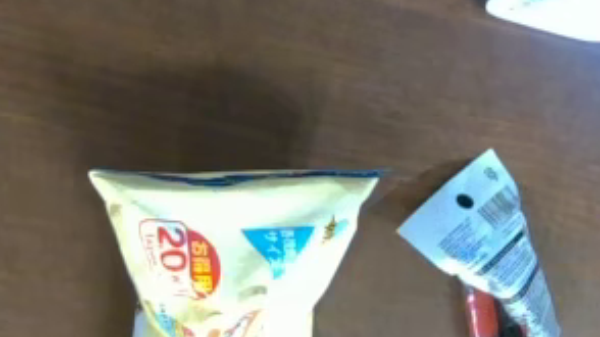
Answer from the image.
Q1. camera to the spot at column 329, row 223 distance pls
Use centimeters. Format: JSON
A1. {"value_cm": 30.6}

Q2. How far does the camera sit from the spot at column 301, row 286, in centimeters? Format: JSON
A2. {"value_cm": 30.1}

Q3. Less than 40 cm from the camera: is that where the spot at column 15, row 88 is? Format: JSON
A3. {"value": true}

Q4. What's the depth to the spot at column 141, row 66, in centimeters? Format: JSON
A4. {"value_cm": 33.7}

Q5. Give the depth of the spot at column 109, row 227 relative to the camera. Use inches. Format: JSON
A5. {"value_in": 13.2}

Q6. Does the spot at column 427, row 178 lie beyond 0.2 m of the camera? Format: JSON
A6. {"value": true}

